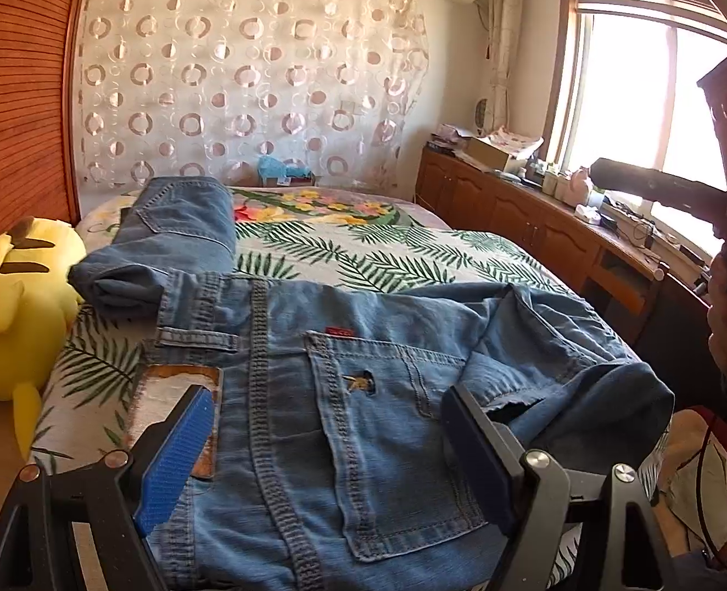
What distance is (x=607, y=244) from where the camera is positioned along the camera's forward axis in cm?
109.5

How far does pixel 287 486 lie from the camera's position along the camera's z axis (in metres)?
0.140

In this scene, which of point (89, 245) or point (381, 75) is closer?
point (89, 245)

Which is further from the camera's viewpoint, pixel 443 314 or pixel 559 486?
pixel 443 314

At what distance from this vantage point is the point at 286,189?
4.470 ft

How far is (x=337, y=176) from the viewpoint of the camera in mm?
2009

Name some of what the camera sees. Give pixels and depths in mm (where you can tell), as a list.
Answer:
- wooden cabinet [527,209]: 1456 mm
- bed [445,253]: 478 mm
- yellow plush toy [11,308]

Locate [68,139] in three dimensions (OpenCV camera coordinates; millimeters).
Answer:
(-933, -522, 695)

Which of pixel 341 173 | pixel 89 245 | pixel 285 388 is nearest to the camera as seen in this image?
pixel 285 388

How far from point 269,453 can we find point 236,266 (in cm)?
23.3

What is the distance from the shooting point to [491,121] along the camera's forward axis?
1.820 metres

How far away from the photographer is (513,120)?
1.774 m

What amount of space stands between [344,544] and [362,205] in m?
1.343

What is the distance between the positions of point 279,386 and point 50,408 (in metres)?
0.165

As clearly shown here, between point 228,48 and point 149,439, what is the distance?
6.543 ft

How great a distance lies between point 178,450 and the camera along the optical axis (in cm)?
7.5

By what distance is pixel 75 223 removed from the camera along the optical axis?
83.1cm

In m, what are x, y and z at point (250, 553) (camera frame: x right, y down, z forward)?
(-0.043, 0.107, 0.104)
